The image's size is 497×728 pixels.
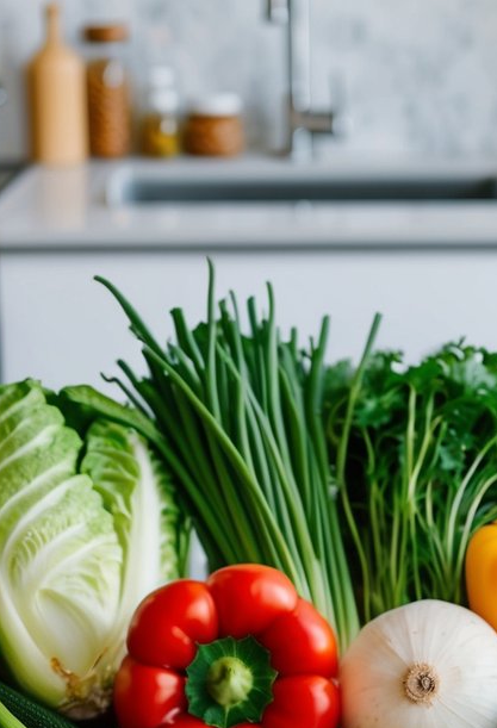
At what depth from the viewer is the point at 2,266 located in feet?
8.77

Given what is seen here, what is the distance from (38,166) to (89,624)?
2.32m

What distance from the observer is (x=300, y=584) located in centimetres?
124

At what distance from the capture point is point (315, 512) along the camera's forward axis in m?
1.29

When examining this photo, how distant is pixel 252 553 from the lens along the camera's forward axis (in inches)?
49.7

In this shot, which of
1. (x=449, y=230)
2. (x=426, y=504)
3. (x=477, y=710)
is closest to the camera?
(x=477, y=710)

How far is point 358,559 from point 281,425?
0.49 ft

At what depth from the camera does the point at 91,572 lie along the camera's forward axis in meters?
1.20

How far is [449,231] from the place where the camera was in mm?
2638

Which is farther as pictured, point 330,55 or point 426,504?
point 330,55

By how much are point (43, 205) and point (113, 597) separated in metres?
1.80

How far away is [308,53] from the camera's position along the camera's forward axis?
3.48 m

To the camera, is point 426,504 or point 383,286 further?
point 383,286

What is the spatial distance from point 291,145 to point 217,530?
217 centimetres

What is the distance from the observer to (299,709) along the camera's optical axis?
1.10 m

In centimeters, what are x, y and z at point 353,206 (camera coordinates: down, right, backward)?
(-31, 21, -310)

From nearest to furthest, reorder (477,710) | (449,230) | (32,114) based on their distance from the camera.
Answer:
1. (477,710)
2. (449,230)
3. (32,114)

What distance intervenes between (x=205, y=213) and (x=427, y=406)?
159cm

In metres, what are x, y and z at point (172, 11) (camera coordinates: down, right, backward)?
(-0.77, -0.17, -3.45)

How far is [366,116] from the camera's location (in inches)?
138

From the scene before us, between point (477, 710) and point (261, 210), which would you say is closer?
point (477, 710)

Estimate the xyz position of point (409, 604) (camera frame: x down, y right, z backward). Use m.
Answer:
(0.18, 0.12, -1.15)

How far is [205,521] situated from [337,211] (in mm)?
1664
